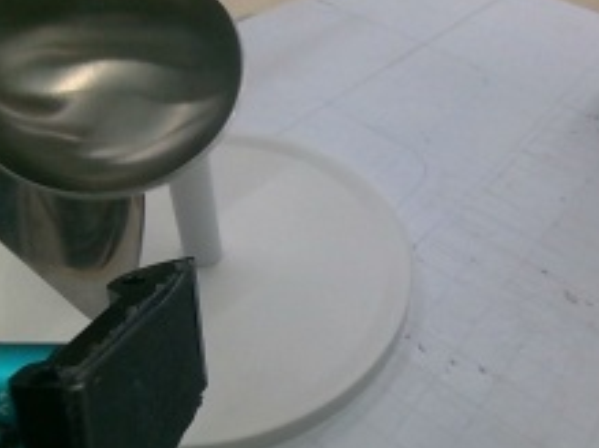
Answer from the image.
Depth check: is the surface at 195,42 in front of the surface at 438,1 from the camera's point of view?

yes

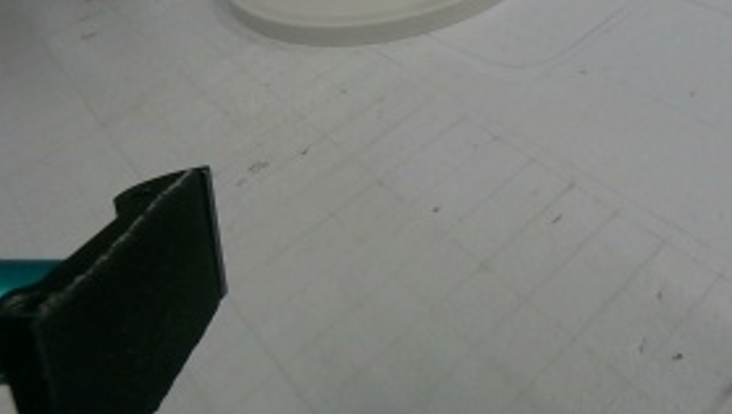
Depth check: is the surface at 108,3 in front of the surface at 140,77 from the camera's point of view?

no

